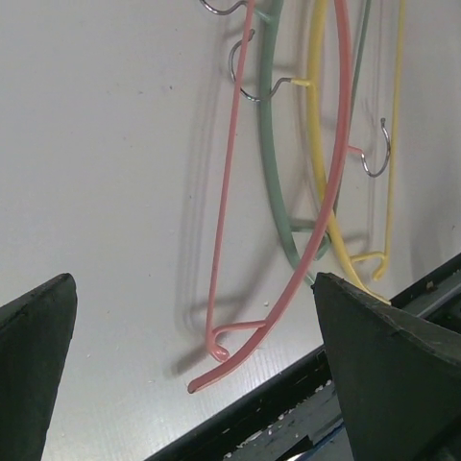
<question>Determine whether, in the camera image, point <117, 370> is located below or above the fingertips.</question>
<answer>below</answer>
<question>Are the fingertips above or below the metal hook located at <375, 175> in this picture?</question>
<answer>below</answer>
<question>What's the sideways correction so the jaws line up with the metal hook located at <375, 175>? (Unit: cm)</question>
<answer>right 17.3 cm</answer>
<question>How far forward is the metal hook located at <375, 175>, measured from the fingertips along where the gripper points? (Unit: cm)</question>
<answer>approximately 21.7 cm</answer>
